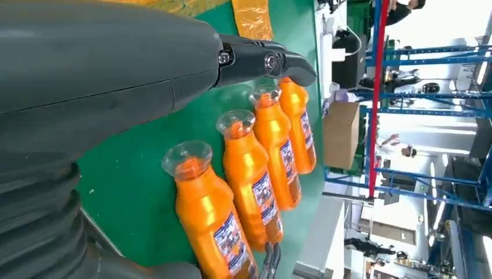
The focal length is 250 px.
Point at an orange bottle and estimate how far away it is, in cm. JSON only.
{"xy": [205, 210], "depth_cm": 29.7}
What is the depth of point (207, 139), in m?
0.366
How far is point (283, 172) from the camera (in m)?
0.475
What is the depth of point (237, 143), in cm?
36.7
